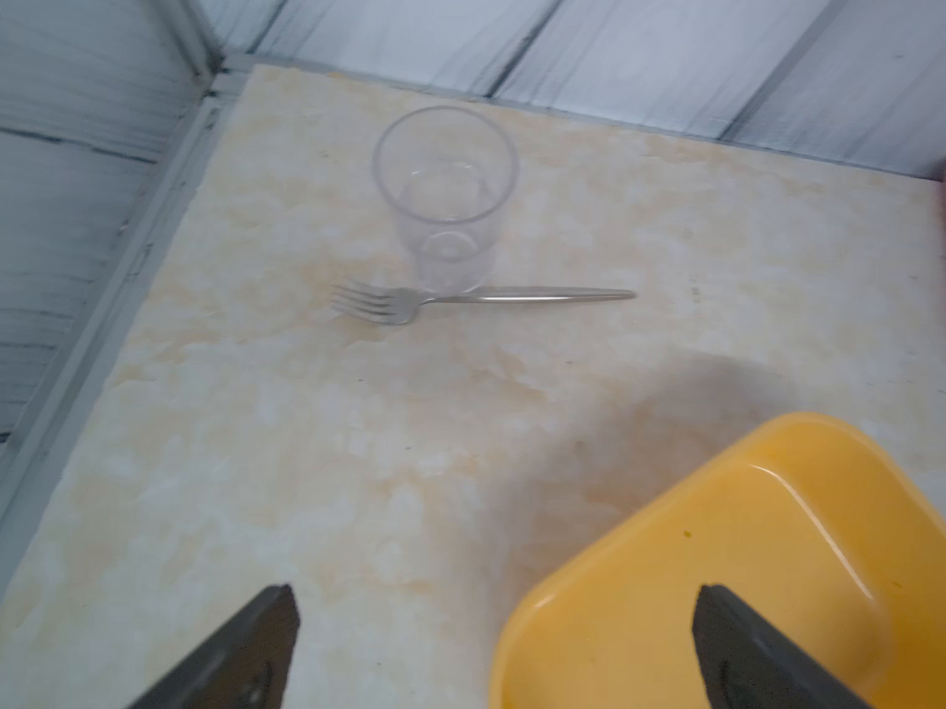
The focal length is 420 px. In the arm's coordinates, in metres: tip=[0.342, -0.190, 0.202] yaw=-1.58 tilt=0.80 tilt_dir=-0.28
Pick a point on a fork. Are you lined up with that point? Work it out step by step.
Fork: pixel (478, 299)
Going straight down, the gripper lands at: (401, 525)
Gap right in the image ~ 0.050 m
Gap up in the image ~ 0.149 m
Image right, in the arm's axes = (cos(yaw), sin(yaw)) = (cos(-1.58), sin(-1.58)) = (-0.009, -1.000)
Image up, in the arm's axes = (-sin(yaw), cos(yaw)) = (1.000, -0.009)
Move = gap right * image right + gap up * image up = 0.050 * (-0.009, -1.000) + 0.149 * (1.000, -0.009) = (0.149, -0.051) m
Goal = tip + move = (0.342, -0.190) + (0.149, -0.051) = (0.491, -0.241) m
Distance to move = sqrt(0.149**2 + (-0.051)**2) = 0.157 m
Lined up (within 0.02 m)? 0.157 >= 0.02, so no
